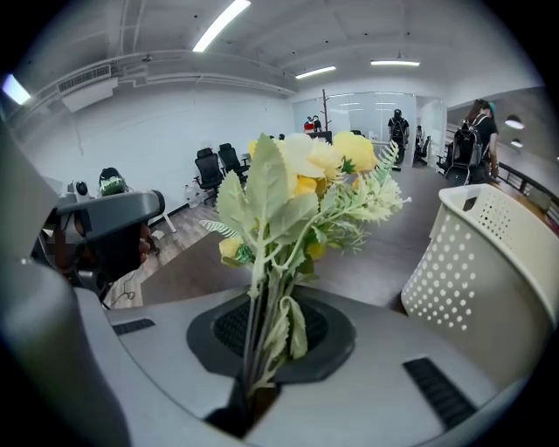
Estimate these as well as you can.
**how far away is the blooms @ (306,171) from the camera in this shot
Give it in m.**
0.087 metres

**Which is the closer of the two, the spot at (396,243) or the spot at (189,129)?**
the spot at (396,243)

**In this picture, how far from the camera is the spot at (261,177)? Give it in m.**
0.077 metres

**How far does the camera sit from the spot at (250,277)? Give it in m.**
0.208 metres

